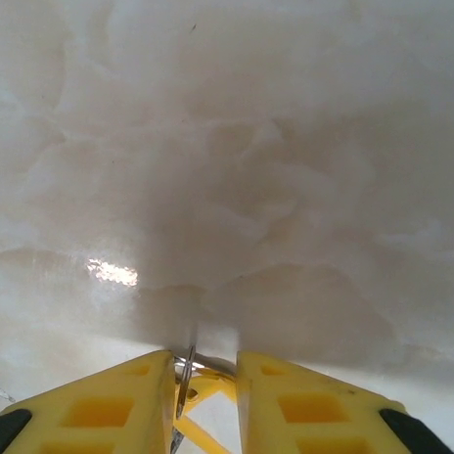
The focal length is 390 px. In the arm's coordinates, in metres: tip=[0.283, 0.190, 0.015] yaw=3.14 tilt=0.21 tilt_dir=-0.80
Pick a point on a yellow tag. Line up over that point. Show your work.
Yellow tag: pixel (196, 390)
Where the gripper would land: (210, 348)
Offset right in the image: about -0.004 m
Offset up in the image: about -0.014 m
Image right, in the arm's axes = (cos(yaw), sin(yaw)) = (cos(3.14), sin(3.14)) = (-1.000, 0.002)
Image up, in the arm's axes = (-sin(yaw), cos(yaw)) = (-0.002, -1.000)
Move = offset right * image right + offset up * image up = -0.004 * (-1.000, 0.002) + (-0.014) * (-0.002, -1.000) = (0.004, 0.014) m
New position = tip + move = (0.283, 0.190) + (0.004, 0.014) = (0.287, 0.204) m
Length of the move = sqrt(0.004^2 + 0.014^2) = 0.015 m
Lined up before moving (within 0.02 m)? 0.015 < 0.02, so yes
